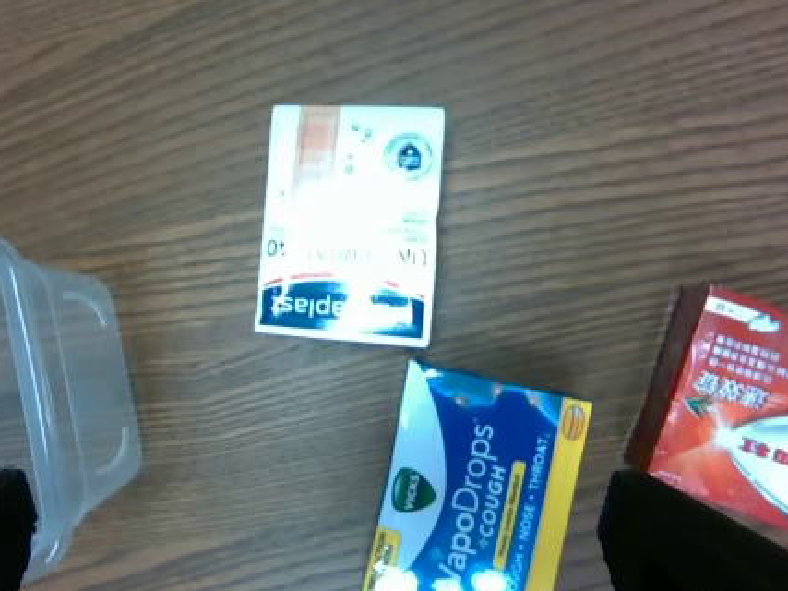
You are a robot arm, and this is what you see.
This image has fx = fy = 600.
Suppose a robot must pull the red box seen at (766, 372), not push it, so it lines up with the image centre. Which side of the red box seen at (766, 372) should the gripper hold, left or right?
Left
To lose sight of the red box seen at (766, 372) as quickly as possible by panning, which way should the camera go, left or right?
Left
